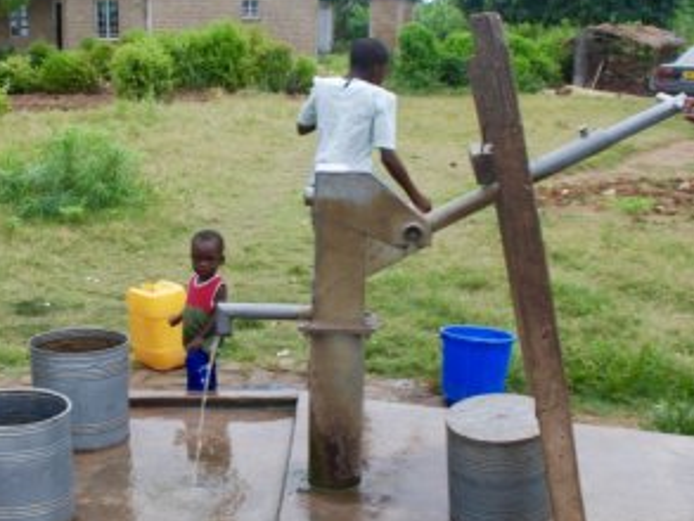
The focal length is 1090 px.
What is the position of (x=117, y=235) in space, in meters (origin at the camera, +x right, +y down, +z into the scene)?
(-1.80, -0.20, 8.45)

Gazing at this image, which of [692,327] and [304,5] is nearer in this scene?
[692,327]

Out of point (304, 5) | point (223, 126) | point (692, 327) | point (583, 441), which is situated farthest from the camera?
point (304, 5)

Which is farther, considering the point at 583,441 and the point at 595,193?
the point at 595,193

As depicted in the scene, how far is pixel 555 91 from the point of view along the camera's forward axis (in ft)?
82.8

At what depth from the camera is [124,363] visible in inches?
156

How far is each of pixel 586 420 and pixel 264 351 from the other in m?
1.80

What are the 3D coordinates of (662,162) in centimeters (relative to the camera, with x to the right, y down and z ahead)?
(385, -121, 1389)

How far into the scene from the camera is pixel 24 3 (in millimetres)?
27927

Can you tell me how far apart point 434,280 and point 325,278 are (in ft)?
12.8

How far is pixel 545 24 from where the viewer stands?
3250 cm

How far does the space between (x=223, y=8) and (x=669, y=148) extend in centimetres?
1778

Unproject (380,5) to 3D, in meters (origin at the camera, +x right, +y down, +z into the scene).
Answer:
(0.84, -6.66, 28.89)

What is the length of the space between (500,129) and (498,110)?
52 millimetres

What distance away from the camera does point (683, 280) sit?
7381mm

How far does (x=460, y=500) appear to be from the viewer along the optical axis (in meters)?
3.28

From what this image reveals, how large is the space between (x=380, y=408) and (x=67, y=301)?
3021 mm

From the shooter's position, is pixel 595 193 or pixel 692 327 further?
pixel 595 193

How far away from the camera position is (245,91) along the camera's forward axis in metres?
23.1

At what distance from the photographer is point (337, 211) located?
3318 mm

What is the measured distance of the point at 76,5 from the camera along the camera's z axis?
29558 millimetres

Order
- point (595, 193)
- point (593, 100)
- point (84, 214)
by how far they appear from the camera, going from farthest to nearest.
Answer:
point (593, 100)
point (595, 193)
point (84, 214)

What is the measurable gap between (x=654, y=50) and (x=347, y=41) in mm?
17619
